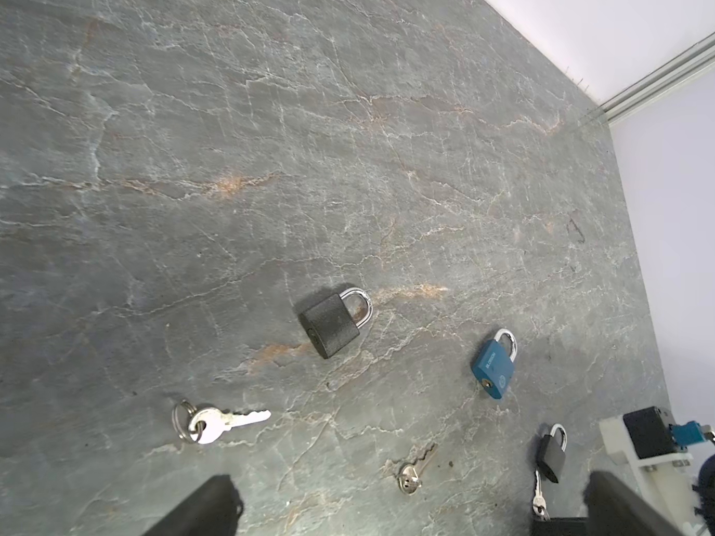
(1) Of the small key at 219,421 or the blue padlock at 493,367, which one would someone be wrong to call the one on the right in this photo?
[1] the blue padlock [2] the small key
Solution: [2]
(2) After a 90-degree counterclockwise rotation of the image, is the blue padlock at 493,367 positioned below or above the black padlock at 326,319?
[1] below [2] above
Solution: [2]
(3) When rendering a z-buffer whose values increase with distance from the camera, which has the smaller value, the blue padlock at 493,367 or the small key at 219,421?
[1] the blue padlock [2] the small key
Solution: [2]
